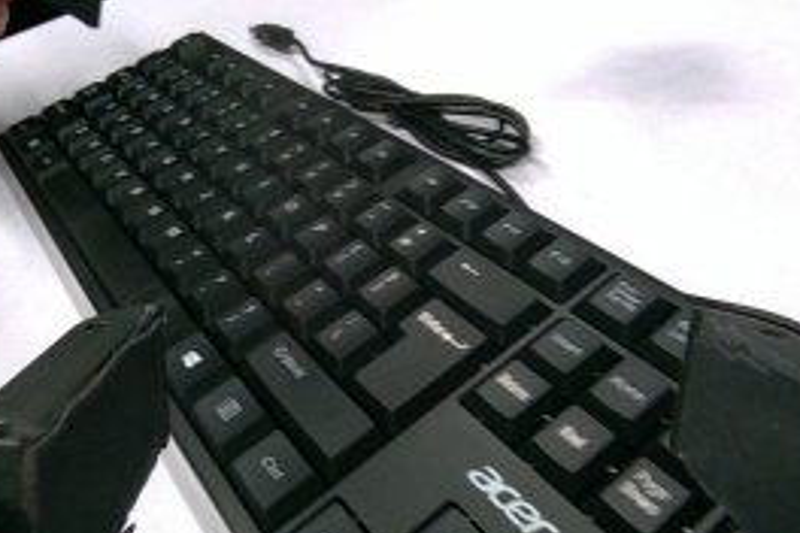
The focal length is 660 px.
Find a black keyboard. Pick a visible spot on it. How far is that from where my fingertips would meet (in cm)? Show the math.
Where the fingertips would meet: pixel (405, 326), depth ≈ 11.2 cm
Black keyboard: pixel (422, 352), depth ≈ 17.5 cm
Ahead = object depth − fingertip depth = 17.5 − 11.2 = 6.3 cm
Right of the fingertips ≈ 0.9 cm
Down from the fingertips ≈ 1.1 cm
Straight-line distance = √(ahead² + right² + down²) = √(6.3² + 0.9² + 1.1²) = 6.5 cm
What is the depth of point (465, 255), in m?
0.197
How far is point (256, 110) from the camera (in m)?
0.292
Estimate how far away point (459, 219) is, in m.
0.208
